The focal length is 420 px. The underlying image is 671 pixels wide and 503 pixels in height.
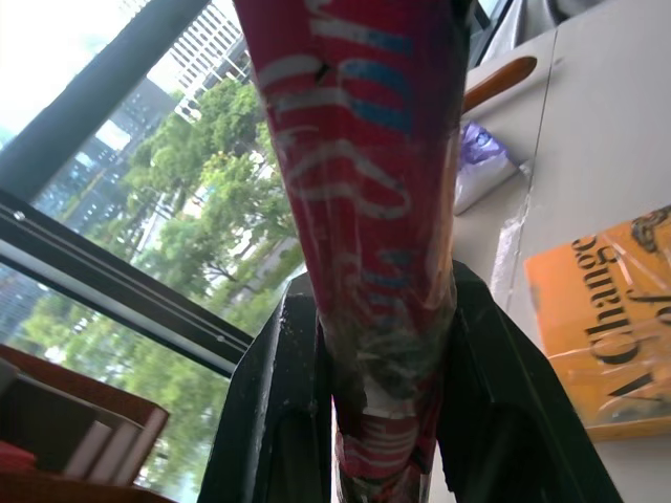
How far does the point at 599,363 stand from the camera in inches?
10.24

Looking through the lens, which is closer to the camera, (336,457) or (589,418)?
(336,457)

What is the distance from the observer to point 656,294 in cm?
24.9

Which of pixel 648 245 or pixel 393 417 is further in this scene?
pixel 648 245

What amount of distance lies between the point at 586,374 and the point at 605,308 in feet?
0.15

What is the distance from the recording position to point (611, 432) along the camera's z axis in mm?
239

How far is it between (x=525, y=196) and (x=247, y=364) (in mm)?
388

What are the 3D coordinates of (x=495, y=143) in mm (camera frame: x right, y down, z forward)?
(177, -122, 457)

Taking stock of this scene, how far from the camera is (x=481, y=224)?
1.358 feet

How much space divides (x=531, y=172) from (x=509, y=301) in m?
0.15

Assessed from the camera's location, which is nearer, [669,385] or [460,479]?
[460,479]

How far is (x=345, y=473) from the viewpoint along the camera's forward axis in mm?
79

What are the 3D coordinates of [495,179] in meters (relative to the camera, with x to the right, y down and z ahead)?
(0.167, -0.076, 0.430)

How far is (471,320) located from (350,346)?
2.0 centimetres

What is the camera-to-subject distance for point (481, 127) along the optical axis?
1.655 ft

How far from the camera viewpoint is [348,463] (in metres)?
0.08

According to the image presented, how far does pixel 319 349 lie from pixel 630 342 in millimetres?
259

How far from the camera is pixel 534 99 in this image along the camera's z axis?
0.48 m

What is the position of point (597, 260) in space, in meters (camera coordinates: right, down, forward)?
(0.185, 0.006, 0.289)

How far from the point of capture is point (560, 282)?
30.5 centimetres

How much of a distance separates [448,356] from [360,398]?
15 millimetres
